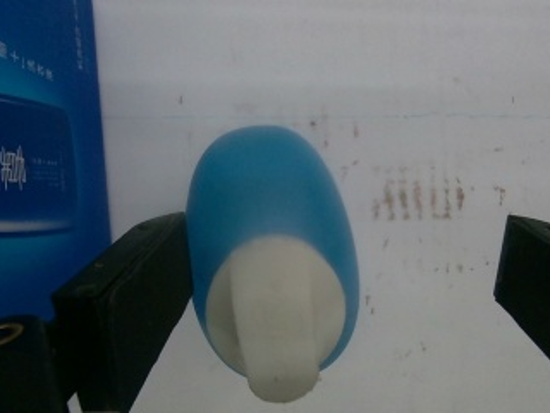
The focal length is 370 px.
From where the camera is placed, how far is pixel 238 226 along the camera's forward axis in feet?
0.340

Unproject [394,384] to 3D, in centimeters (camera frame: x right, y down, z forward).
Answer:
(9.4, 14.1, 28.6)

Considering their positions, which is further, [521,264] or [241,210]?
[241,210]

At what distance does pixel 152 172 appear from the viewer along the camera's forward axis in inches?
10.64

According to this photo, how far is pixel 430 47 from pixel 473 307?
0.203 m

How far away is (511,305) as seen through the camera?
8.8cm

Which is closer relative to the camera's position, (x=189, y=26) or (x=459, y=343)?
(x=189, y=26)

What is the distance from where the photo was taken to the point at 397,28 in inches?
10.44

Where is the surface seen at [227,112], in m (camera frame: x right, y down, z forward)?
(-0.033, -0.067, 0.268)

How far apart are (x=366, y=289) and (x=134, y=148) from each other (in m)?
0.198

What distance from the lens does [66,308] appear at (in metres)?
0.065

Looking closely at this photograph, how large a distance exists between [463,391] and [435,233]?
13.3 cm

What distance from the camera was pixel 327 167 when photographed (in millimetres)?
271

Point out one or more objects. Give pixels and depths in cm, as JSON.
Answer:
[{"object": "bottle", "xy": [272, 258], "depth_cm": 8.6}, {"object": "carton", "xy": [14, 172], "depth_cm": 17.4}]

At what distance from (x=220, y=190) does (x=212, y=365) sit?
0.212 meters

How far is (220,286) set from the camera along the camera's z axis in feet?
0.291

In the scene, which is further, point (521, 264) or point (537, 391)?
point (537, 391)

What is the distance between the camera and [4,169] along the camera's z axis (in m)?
0.168
